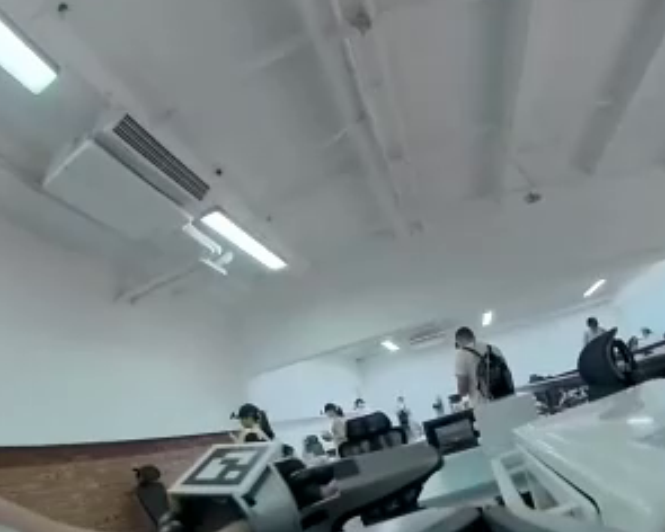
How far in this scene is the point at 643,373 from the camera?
617 millimetres

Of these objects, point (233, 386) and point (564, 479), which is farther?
point (233, 386)

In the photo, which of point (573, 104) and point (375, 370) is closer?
point (573, 104)

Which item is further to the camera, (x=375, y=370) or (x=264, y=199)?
(x=375, y=370)

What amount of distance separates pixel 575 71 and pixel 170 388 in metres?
5.06

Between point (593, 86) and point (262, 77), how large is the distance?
2.90 metres

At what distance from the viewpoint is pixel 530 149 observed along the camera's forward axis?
3.37 meters

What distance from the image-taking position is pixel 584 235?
3.59 meters

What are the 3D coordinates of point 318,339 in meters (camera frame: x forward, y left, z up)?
(4.484, 0.196, -0.921)

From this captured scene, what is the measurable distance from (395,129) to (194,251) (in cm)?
237.8

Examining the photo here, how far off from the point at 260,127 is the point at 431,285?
2.58 metres

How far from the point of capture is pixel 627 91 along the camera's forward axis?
2.42 meters

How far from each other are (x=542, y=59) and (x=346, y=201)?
7.711ft

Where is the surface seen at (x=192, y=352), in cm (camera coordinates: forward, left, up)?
(417.9, 168.6, -94.7)

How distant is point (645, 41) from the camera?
1984mm

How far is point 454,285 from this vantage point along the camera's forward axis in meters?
4.07

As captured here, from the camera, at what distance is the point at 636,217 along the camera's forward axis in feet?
10.99

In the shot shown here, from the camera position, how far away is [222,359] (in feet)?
14.86

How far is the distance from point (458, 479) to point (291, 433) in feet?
13.30

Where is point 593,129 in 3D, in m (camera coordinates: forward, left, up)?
(3.010, -2.696, 1.714)

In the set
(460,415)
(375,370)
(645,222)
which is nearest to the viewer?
(460,415)

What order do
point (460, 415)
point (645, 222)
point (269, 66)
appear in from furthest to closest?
point (645, 222) → point (269, 66) → point (460, 415)

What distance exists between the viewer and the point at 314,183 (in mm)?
3551
